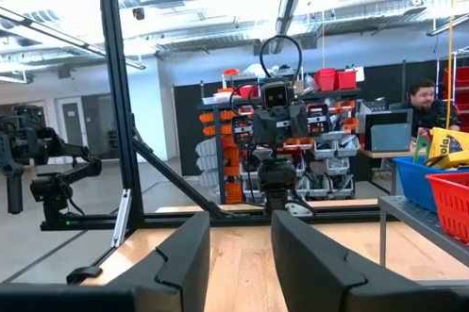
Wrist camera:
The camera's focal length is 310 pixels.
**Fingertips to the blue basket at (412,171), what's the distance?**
roughly 358 mm

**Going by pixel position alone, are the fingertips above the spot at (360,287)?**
yes

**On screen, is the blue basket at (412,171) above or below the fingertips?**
above

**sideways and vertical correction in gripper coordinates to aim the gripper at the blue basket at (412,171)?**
right 236 mm; down 76 mm

